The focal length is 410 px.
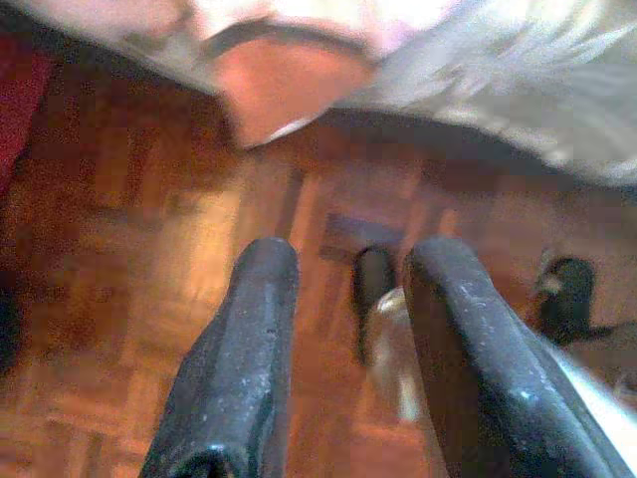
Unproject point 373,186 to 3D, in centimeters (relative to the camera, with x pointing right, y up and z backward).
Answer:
(8.8, 8.4, -64.9)

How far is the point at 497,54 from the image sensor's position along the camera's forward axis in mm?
260

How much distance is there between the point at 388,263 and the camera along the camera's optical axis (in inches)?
25.19

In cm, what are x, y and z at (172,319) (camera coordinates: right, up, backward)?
(-24.7, -13.5, -67.8)

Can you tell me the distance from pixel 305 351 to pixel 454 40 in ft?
1.77

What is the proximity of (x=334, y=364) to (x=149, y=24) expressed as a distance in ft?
1.83

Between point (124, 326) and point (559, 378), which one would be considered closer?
point (559, 378)

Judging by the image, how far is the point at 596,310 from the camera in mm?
635

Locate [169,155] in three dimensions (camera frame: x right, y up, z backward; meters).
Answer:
(-0.250, 0.139, -0.672)

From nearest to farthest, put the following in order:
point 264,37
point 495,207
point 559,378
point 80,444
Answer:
point 559,378 → point 264,37 → point 495,207 → point 80,444

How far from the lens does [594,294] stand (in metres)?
0.63

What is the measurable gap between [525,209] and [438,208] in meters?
0.14

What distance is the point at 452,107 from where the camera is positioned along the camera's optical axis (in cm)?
33.4

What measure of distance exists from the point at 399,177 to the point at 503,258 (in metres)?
0.21

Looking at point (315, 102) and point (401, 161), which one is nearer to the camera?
point (315, 102)

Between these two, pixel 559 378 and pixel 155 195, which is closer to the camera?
pixel 559 378

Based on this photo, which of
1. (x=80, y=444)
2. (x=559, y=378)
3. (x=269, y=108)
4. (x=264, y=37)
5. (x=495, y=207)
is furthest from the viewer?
(x=80, y=444)

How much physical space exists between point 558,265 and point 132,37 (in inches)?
25.69

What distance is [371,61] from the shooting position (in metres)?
0.23

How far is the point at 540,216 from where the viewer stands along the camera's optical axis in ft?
2.09

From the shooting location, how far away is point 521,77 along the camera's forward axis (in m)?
0.28

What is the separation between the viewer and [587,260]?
0.63 meters

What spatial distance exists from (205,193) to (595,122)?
21.31 inches
